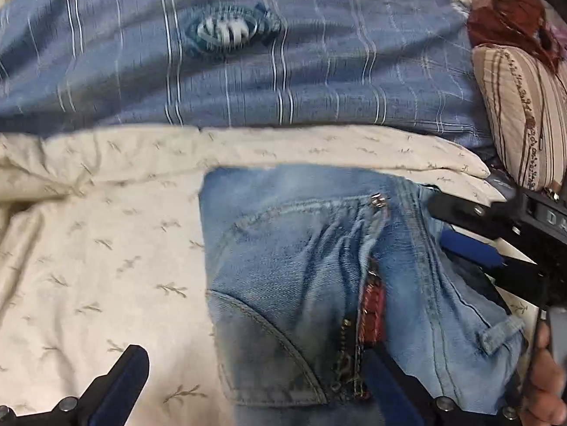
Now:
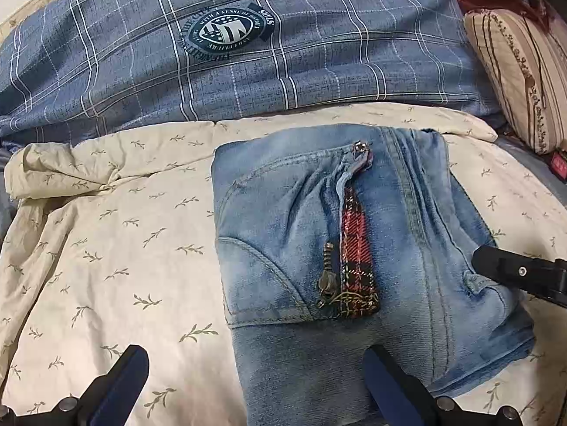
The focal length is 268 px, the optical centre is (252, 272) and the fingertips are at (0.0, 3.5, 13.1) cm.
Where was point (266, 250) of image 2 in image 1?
[278, 322]
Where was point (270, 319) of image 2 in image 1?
[281, 401]
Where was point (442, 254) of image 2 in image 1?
[452, 318]
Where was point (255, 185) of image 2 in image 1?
[260, 233]
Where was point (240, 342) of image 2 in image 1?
[244, 420]
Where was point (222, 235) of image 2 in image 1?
[219, 290]
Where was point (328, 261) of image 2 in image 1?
[345, 340]
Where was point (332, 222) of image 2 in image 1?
[350, 295]
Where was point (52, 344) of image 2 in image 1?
[17, 383]
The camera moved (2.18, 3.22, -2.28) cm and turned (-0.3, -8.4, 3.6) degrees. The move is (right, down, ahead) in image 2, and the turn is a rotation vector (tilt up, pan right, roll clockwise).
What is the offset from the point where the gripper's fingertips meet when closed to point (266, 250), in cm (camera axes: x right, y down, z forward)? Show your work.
In image 1: (278, 322)
Lens distortion: small
Without the rotation = (278, 322) rotated by (0.3, 8.4, -3.6) degrees = (322, 319)
Parallax in y = 319 − 250 = 69 px
Pixels from centre = 319 − 272 = 47 px
Depth = (focal length × move down − pixels from centre × move ahead) / parallax = (268 × 3.22 − 47 × (-2.28)) / 69 = (862.96 − (-107.16)) / 69 = 970.12 / 69 = 14.1 cm
Right of the camera = (x − centre x) × depth / focal length = (266 − 252) × 14.1 / 268 = 0.7 cm
Down from the camera = (y − centre y) × depth / focal length = (250 − 272) × 14.1 / 268 = -1.2 cm
Offset = (right, down, depth) − fingertips = (0.7, -1.2, 14.1) − (0.0, 3.5, 13.1) = (0.7, -4.7, 1.0) cm
Between the fingers? no
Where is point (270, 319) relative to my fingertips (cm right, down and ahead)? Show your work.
In image 1: (281, 401)
Lens distortion: too large to triangulate
Estimated depth ≈ 12.4 cm
Right of the camera = (x − centre x) × depth / focal length = (270 − 252) × 12.4 / 268 = 0.8 cm
Down from the camera = (y − centre y) × depth / focal length = (319 − 272) × 12.4 / 268 = 2.2 cm
Offset = (right, down, depth) − fingertips = (0.8, 2.2, 12.4) − (0.0, 3.5, 13.1) = (0.8, -1.3, -0.7) cm
Between the fingers? maybe
